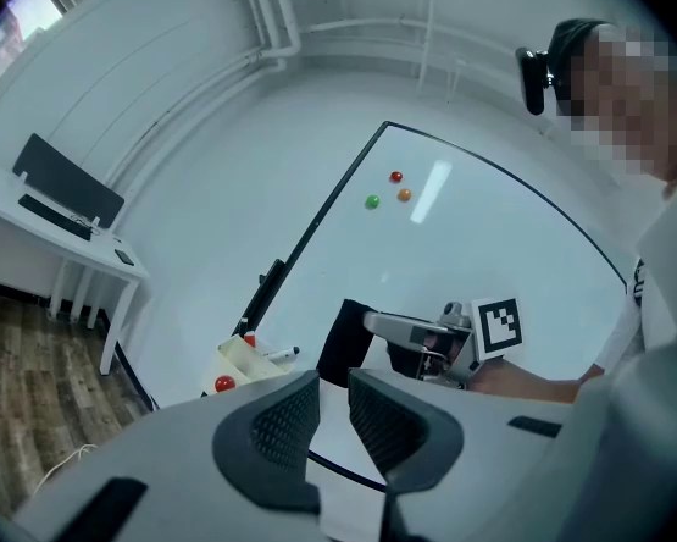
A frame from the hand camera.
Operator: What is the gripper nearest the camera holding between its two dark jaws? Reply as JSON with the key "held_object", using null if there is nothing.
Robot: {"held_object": null}
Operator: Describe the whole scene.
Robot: A wide-angle view shows a white room with a black-framed whiteboard that has small round coloured objects on it. A person on the right reaches toward the board beside a handheld device with a black-and-white square marker. On the left are a white desk with a dark monitor, pipes along the wall and a wood-look floor.
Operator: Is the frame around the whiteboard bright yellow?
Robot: No, the frame is black.
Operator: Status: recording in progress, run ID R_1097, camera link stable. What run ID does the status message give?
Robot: The run ID is R_1097.
Operator: Tell me how far into the scene the point at [342, 339] sits, measured from the camera. (Unit: centimeters) Tell me briefly.
Robot: I'd estimate 22.1 centimetres.
